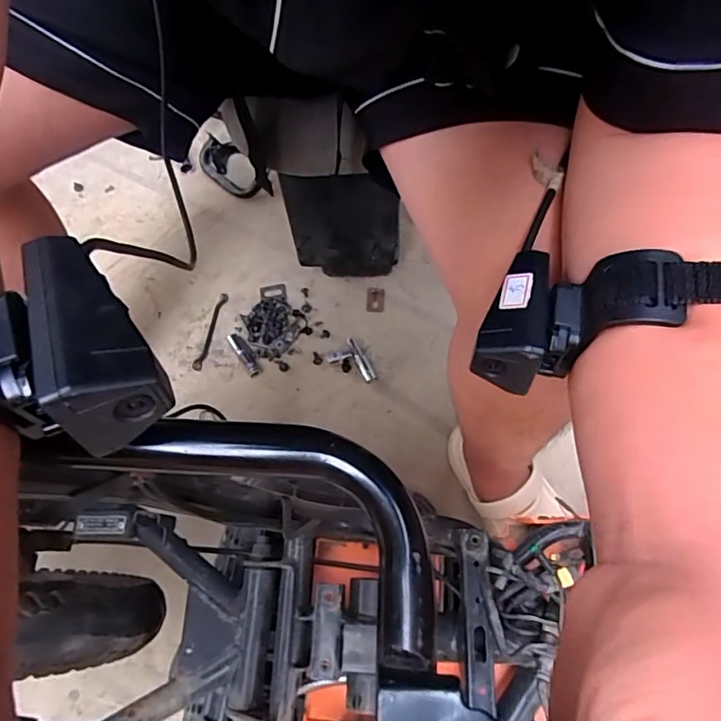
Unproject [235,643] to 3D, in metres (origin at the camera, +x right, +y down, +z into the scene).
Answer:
(-0.106, 0.241, 0.449)

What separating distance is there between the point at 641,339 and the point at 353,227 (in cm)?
60.1

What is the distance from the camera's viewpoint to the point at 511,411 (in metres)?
0.442

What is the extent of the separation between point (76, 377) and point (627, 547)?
17.1cm

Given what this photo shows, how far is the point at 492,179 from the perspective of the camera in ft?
1.098

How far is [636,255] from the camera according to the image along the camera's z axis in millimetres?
222

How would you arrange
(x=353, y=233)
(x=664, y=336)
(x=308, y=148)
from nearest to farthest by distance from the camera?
(x=664, y=336), (x=308, y=148), (x=353, y=233)

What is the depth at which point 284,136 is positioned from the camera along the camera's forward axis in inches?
21.50

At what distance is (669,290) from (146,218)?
36.04 inches

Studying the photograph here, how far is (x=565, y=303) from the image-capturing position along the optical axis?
0.245m

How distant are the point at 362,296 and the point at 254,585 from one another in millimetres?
526

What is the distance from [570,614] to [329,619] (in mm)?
305

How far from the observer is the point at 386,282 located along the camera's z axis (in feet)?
2.909

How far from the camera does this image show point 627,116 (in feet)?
0.842

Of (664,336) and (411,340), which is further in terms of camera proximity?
(411,340)

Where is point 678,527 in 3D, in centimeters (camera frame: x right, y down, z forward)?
(9.4, 4.9, 15.5)

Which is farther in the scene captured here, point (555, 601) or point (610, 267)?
point (555, 601)

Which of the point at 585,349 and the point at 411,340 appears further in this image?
the point at 411,340

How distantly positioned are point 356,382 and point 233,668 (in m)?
0.461

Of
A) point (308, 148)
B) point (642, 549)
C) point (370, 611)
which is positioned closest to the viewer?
point (642, 549)

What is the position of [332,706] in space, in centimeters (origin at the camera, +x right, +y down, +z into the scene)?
(-2.7, 32.8, 49.8)

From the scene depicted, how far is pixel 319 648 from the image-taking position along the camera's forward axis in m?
0.428

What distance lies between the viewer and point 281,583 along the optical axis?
45.7 centimetres
